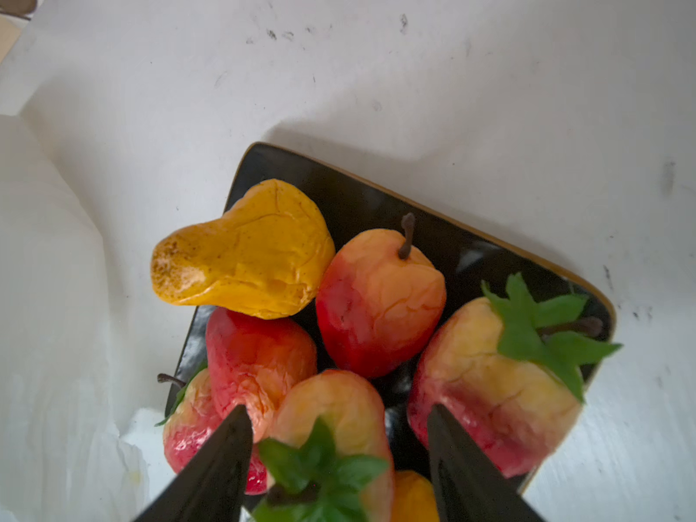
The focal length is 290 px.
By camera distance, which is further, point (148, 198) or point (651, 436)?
point (148, 198)

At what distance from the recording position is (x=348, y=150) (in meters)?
0.175

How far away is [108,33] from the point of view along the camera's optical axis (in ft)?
0.867

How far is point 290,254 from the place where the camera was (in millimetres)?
128

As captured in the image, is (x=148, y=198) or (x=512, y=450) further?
(x=148, y=198)

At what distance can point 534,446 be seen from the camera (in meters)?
0.100

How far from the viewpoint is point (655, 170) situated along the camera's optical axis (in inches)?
4.95

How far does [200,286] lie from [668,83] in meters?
0.204

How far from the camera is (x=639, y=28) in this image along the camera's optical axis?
127mm

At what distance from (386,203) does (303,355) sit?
0.083 m

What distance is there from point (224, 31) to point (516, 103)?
0.207 m

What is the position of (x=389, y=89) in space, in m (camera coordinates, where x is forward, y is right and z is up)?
(0.165, 0.024, 0.092)

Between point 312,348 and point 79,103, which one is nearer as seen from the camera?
point 312,348

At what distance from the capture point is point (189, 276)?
0.105 meters

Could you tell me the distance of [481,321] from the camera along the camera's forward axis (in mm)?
111

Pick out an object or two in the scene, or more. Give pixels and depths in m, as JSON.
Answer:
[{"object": "fake fruits", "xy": [377, 298], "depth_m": 0.117}]

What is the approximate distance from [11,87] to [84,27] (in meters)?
0.156

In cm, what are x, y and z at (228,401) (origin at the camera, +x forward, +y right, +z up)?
(13.8, -5.7, -6.2)
